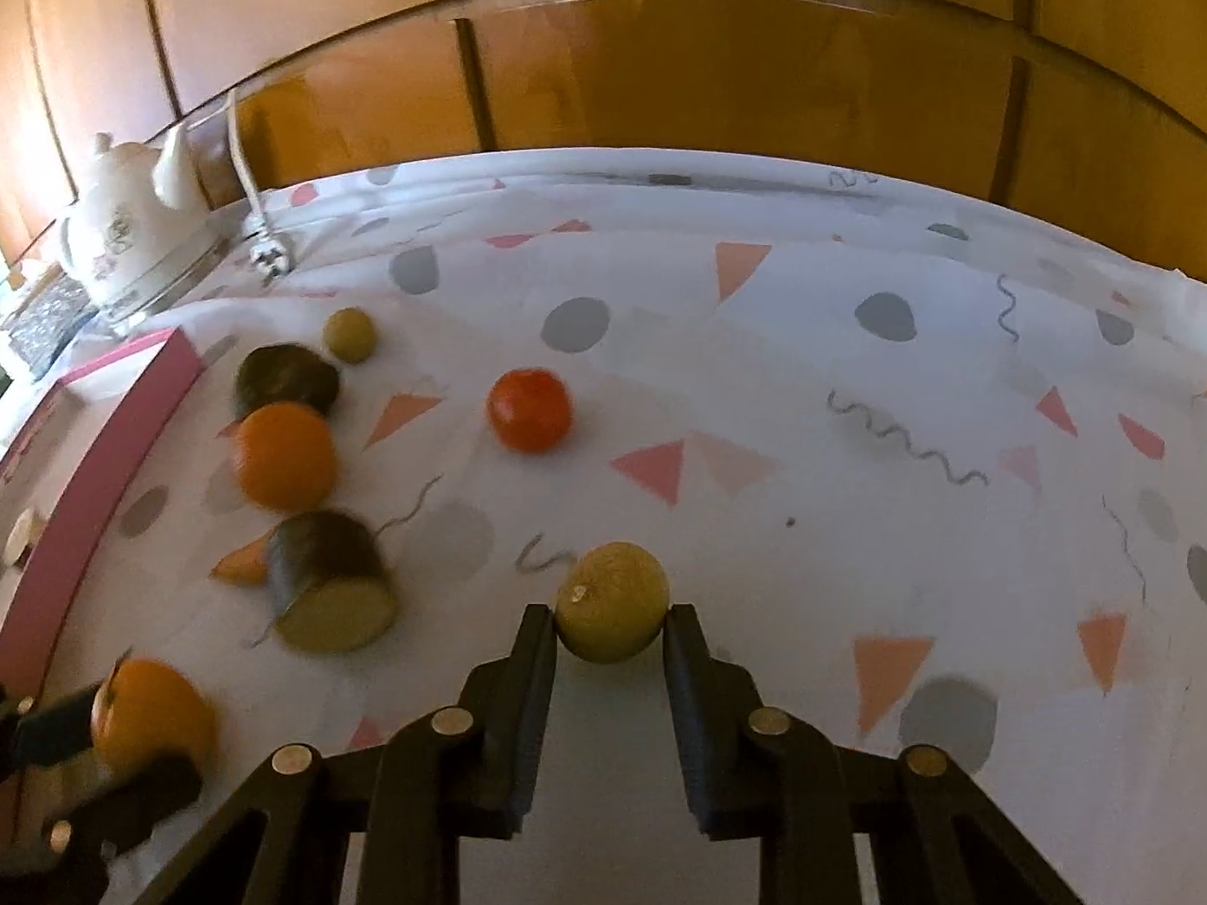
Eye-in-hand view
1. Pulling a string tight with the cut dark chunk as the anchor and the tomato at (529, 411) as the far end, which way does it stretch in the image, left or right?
Right
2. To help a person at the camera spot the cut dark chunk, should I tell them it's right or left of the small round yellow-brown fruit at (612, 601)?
Left
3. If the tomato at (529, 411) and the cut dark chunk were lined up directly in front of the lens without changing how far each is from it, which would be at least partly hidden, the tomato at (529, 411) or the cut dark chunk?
The tomato
